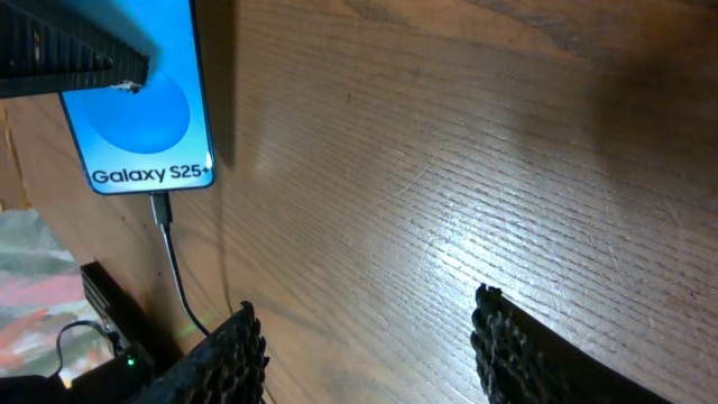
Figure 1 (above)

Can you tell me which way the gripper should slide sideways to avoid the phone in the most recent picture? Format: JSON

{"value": "right"}

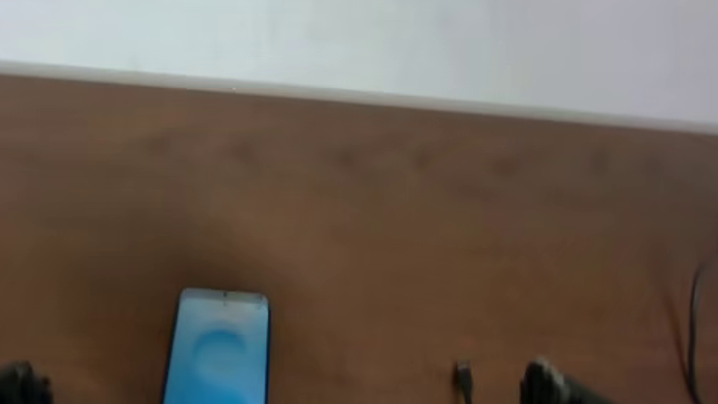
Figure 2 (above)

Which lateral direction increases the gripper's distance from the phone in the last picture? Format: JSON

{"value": "right"}

